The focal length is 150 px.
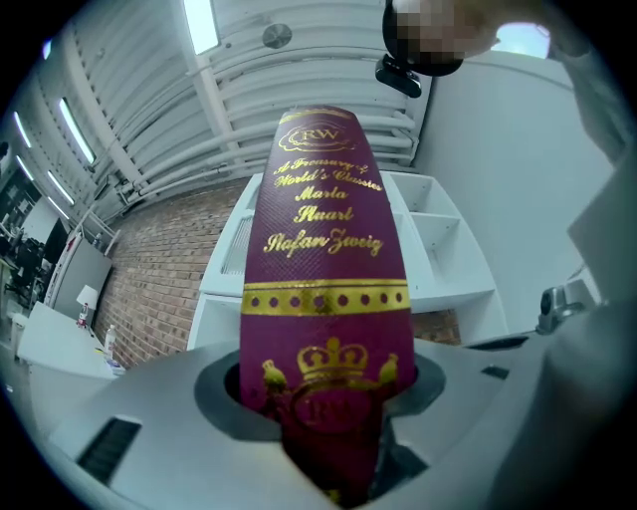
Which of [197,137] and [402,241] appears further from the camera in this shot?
[197,137]

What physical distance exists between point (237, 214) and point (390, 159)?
1.515 metres

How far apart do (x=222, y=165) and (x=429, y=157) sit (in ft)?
6.558

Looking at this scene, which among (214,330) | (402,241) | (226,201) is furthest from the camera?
(226,201)

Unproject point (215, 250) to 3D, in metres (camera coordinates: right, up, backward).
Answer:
(-0.358, 0.013, -0.459)

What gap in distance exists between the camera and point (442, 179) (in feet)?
3.026

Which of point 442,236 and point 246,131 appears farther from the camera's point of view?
point 246,131

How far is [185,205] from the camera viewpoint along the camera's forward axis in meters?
1.221

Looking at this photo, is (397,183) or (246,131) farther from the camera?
(246,131)

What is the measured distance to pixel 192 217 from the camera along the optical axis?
1.089m

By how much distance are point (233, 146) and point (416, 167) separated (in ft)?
6.226

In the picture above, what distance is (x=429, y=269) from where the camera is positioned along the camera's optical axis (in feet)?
1.279

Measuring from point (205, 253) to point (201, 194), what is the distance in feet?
2.950

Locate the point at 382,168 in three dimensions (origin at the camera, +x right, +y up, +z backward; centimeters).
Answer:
(61.9, 83.5, -128.6)

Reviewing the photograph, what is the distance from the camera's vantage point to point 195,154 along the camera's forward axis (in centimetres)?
105.6

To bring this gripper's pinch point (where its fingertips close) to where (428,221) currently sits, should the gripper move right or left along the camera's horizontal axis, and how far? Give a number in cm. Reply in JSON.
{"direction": "right", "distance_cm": 44.1}

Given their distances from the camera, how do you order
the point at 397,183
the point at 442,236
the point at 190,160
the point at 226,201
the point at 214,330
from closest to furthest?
the point at 214,330, the point at 442,236, the point at 397,183, the point at 226,201, the point at 190,160

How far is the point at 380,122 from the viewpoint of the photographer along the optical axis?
0.879 meters

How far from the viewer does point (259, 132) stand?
98.1cm

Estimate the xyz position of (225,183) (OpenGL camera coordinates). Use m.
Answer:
(-0.973, 0.734, -1.330)

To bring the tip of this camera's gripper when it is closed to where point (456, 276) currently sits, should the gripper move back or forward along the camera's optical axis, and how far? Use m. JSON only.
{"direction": "forward", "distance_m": 0.417}

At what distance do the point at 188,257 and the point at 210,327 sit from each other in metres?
0.769

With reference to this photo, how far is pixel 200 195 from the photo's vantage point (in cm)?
127.9

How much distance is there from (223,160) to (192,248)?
88.2 cm

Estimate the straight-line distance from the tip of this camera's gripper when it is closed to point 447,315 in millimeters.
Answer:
807

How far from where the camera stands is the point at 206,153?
4.179 feet

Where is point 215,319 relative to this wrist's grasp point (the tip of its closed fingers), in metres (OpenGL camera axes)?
(-0.347, -0.159, -0.302)
